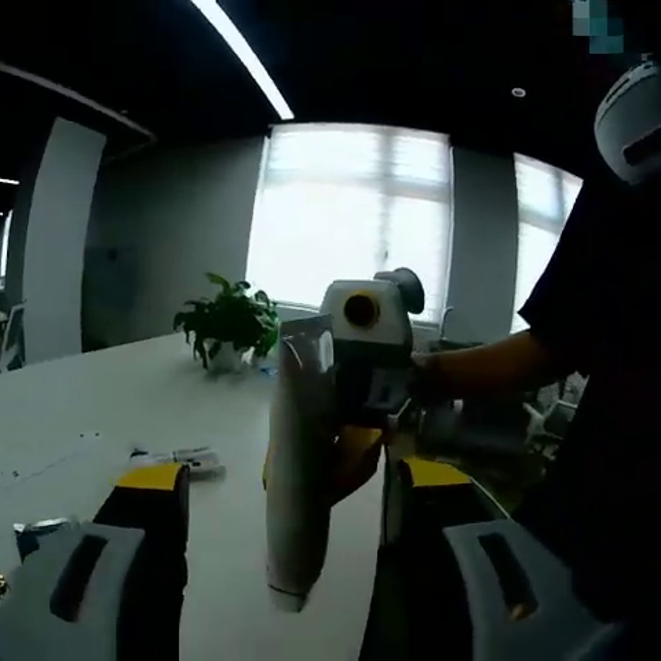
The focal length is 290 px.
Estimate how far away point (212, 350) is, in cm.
100.8
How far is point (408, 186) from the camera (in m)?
2.201
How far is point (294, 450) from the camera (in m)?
0.100
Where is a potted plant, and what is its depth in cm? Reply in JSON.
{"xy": [229, 324], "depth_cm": 101.0}
